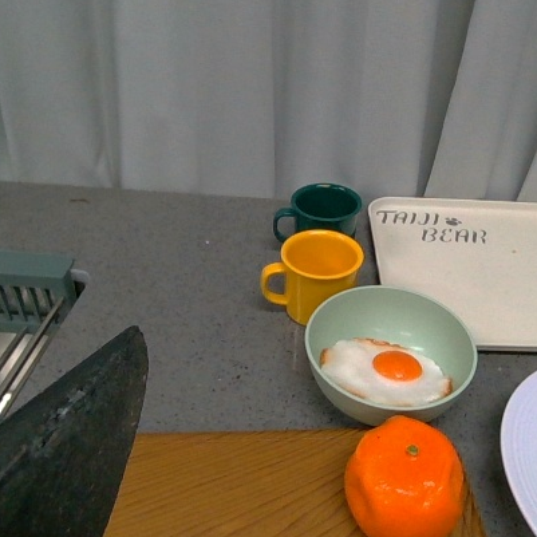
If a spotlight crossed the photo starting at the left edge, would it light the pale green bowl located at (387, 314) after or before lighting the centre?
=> after
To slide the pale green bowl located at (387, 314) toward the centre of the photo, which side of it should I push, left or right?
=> right
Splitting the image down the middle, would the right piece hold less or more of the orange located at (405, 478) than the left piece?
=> more
